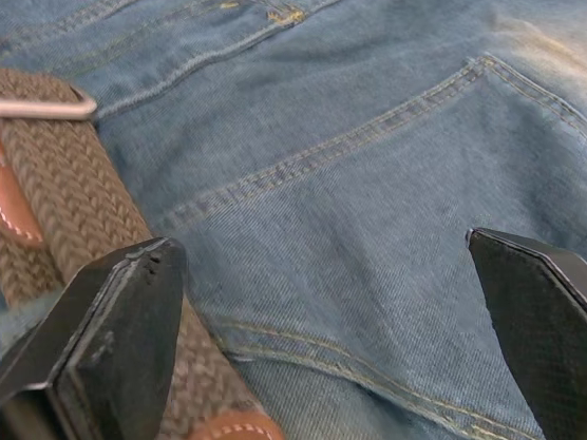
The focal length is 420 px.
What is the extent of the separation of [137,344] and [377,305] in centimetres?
9.3

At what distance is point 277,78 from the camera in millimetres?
194

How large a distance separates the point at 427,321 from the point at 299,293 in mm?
46

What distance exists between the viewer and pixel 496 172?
0.589 feet

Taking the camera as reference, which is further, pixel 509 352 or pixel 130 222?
pixel 130 222

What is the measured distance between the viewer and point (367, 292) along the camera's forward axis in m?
0.15

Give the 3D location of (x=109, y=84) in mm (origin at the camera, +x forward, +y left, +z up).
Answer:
(182, 80, 59)

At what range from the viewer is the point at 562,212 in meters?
0.17

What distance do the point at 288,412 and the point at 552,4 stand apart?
27.3cm

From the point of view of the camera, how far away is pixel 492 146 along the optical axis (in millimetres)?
186

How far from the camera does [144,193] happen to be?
0.16 meters

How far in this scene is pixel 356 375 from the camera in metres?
0.13

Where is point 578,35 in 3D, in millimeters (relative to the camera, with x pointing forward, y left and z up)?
(229, -162, 105)

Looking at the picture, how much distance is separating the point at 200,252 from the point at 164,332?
6.7 centimetres

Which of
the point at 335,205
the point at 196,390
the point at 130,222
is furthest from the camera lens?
the point at 335,205

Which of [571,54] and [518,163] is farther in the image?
[571,54]

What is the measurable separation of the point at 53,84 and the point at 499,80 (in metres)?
0.20

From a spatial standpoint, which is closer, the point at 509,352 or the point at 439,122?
the point at 509,352

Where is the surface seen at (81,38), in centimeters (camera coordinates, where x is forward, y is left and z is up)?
(19.6, 10.0, 8.5)

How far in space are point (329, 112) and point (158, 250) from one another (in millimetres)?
125

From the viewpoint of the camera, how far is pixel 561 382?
6.9cm

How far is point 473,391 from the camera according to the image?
135 millimetres

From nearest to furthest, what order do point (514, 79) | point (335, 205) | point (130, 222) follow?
point (130, 222)
point (335, 205)
point (514, 79)
